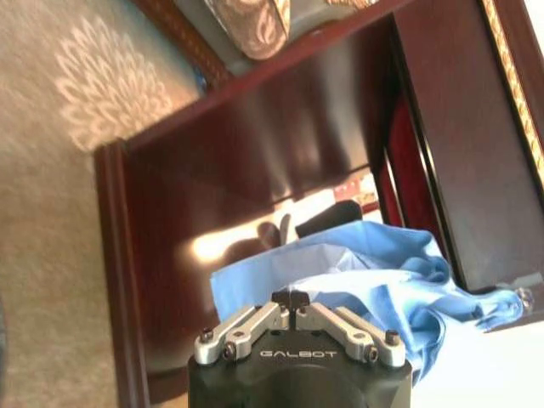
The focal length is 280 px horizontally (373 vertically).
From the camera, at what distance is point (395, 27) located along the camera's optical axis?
19.07 inches

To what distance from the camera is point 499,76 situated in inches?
17.29

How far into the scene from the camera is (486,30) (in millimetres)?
449

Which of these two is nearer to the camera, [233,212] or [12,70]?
[12,70]

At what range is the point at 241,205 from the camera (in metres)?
1.152

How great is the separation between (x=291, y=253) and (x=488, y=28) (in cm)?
42.9

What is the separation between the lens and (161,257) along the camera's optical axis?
26.02 inches

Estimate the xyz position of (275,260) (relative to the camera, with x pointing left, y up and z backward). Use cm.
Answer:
(0.0, -7.6, -52.0)

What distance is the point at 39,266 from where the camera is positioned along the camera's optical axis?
0.472 metres

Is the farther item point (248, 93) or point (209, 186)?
point (209, 186)

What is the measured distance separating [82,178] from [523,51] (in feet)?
2.698

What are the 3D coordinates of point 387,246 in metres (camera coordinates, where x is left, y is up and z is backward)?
(-0.183, -0.050, -0.454)

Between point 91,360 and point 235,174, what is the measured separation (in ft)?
1.708

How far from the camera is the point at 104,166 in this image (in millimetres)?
607

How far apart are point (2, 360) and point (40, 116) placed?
330 millimetres

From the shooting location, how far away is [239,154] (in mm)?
772

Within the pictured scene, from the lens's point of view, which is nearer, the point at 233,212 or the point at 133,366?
the point at 133,366

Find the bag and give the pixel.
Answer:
(357,272)
